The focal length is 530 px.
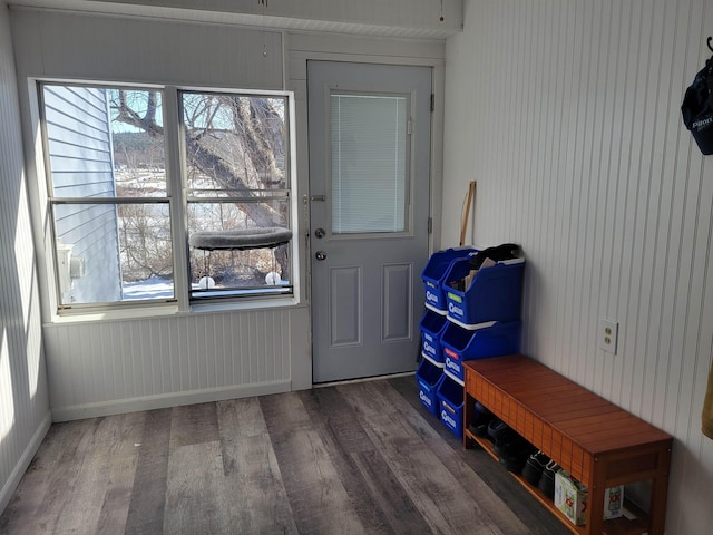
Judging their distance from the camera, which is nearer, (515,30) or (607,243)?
(607,243)

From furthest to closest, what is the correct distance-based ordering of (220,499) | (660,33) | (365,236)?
(365,236) > (220,499) > (660,33)

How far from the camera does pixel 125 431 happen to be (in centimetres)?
298

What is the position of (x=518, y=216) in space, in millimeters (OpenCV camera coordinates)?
(854, -267, 2789)

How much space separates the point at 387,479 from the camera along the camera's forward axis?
8.19 ft

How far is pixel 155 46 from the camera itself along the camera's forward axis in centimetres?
296

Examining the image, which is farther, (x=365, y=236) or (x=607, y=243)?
(x=365, y=236)

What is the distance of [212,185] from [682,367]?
2613mm

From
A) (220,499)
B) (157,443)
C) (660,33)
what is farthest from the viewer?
(157,443)

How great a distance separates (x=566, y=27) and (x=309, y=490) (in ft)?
7.81

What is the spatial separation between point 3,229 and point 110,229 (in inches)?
26.9

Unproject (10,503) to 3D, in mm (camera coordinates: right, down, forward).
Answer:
(-1529, 1042, 2342)

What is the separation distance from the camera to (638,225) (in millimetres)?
2016

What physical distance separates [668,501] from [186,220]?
279cm

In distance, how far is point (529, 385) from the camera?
2.39m

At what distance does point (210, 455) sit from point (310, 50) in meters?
2.39

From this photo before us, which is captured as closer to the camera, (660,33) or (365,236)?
(660,33)

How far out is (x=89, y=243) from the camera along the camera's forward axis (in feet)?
10.2

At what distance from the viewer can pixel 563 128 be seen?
2.41 metres

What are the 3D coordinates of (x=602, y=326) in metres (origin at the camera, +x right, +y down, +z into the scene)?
(1.04, 0.25, 2.23)

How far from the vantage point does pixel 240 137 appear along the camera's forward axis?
3.28 m

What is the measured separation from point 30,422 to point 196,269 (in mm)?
1204

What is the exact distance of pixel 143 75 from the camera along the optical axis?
9.71ft
